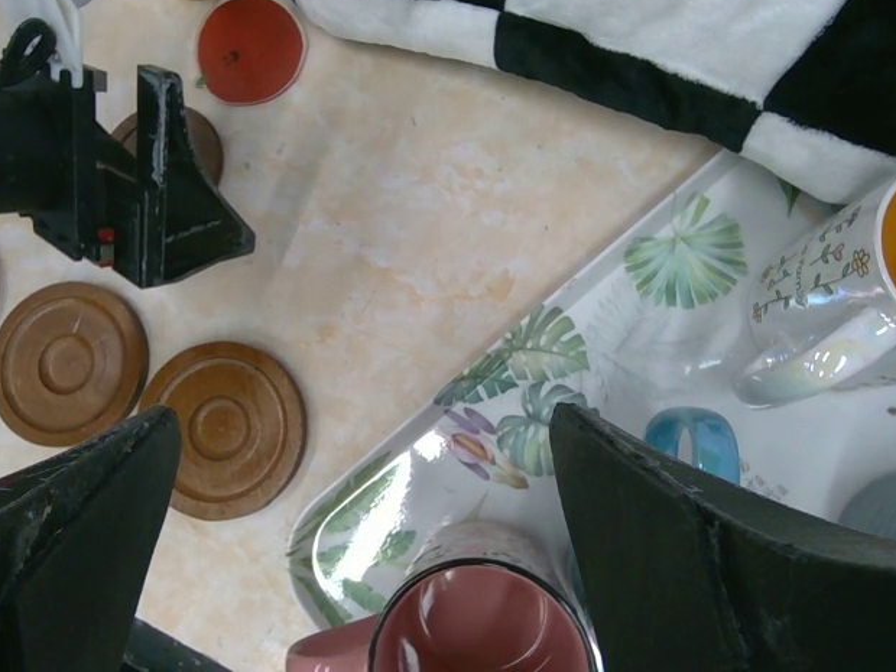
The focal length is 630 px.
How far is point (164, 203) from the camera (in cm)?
28.8
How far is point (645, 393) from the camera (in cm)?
35.7
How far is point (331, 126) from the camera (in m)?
0.42
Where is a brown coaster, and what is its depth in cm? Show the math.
Pixel: (229, 390)
Edge pixels: (203, 346), (254, 510)
Size in the image = sqrt((254 - 203)^2 + (510 - 346)^2) = 172 px
Physical size: about 10.6 cm
Distance = focal length * physical size / size in the image = 630 * 10.6 / 172 = 38.8 cm
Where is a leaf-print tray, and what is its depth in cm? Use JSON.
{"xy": [633, 347], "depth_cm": 36.3}
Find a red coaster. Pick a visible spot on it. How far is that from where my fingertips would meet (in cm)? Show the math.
Where the fingertips would meet: pixel (363, 416), depth: about 14.9 cm
Red coaster: pixel (250, 39), depth: about 43.9 cm
Ahead = object depth - fingertip depth = 43.9 - 14.9 = 29.0 cm
Right of the fingertips: about -8.8 cm
Down from the fingertips: about -22.5 cm
Total distance = sqrt(ahead^2 + right^2 + down^2) = sqrt(29.0^2 + (-8.8)^2 + (-22.5)^2) = 37.7 cm
